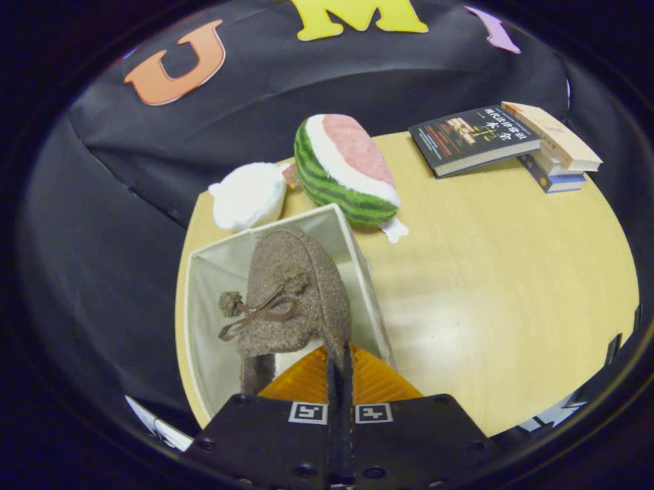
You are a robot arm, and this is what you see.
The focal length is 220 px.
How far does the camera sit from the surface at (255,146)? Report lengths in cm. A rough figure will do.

57 cm

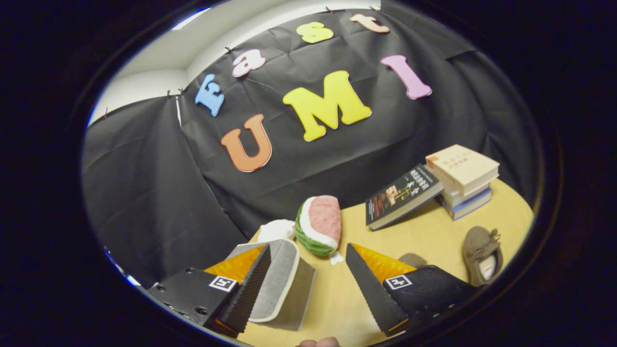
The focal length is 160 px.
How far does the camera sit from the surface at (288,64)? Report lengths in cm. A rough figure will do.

62 cm

